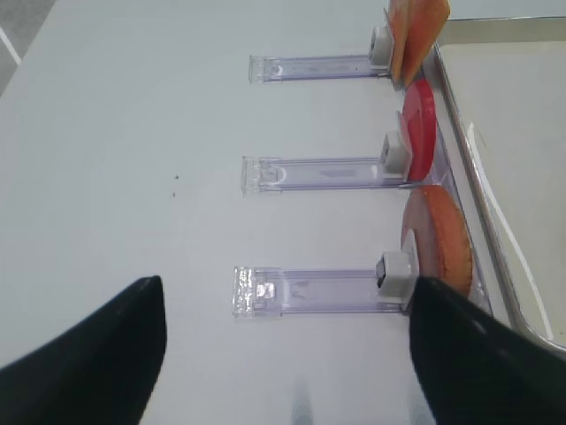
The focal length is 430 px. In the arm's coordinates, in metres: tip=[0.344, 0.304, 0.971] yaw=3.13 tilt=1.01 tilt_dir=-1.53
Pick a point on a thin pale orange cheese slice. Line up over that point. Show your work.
Thin pale orange cheese slice: pixel (429, 15)
Spot straight below the gripper: (310, 418)
Error right in the image ≈ 0.123 m
Error up in the image ≈ 0.309 m
Image right, in the arm's axes = (cos(yaw), sin(yaw)) = (cos(3.13), sin(3.13)) = (-1.000, 0.012)
Image up, in the arm's axes = (-sin(yaw), cos(yaw)) = (-0.012, -1.000)
Move = error right · image right + error up · image up = 0.123 · (-1.000, 0.012) + 0.309 · (-0.012, -1.000) = (-0.127, -0.308) m
New position = tip + move = (0.344, 0.304) + (-0.127, -0.308) = (0.217, -0.004) m
Length of the move = √((-0.127)² + (-0.308)²) = 0.333 m
Lined up already (within 0.02 m)? 0.333 ≥ 0.02, so no
